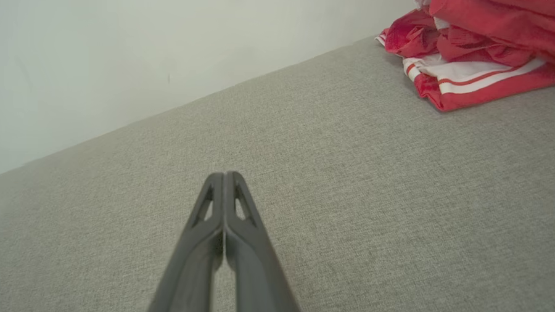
Range to pixel <447, 25>? Give it in m. No need to be exact. Reply in plain English.
In this image, the depth of pixel <447, 25> is roughly 0.27 metres.
I'd like the distance from the camera to pixel <311, 267>. Give it in m. No need to be exact. Reply in plain English.
Relative to the camera, pixel <311, 267> sits at a depth of 0.19 metres.
What's the range from the camera to pixel <81, 166>? Give it in m. No need to be exact. Reply in plain English.
Pixel <81, 166> lies at roughly 0.37 metres from the camera.
Is distance camera to pixel <277, 240> smaller than 0.3 metres? True or false?
True
Check whether the distance from the camera to pixel <408, 0> exceeds 0.9 metres. True or false?
False
From this vantage point, how far off is pixel <498, 89>? Give it in m. No need to be exact. Reply in plain English.
From the look of it, pixel <498, 89> is 0.26 metres from the camera.
